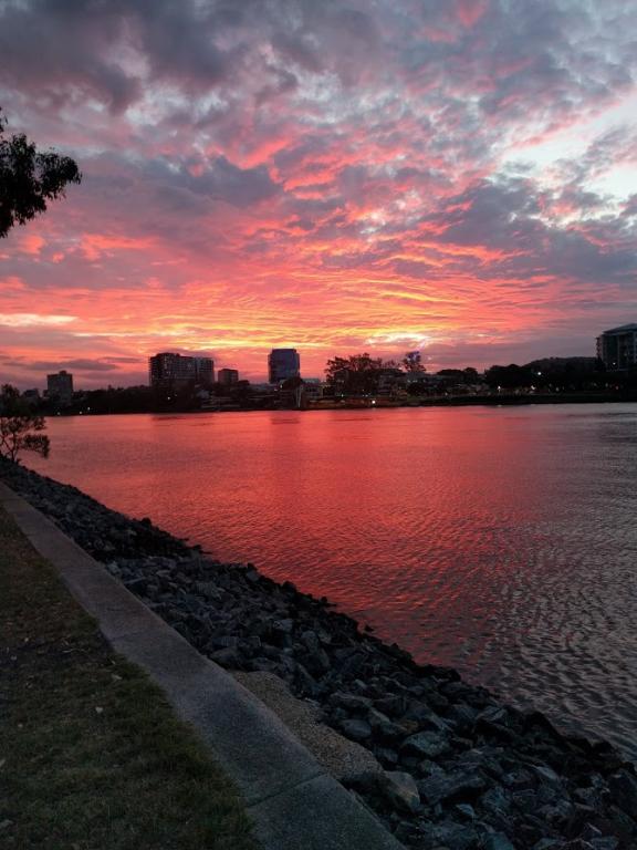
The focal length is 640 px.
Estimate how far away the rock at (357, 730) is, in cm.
614.3
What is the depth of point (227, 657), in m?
7.469
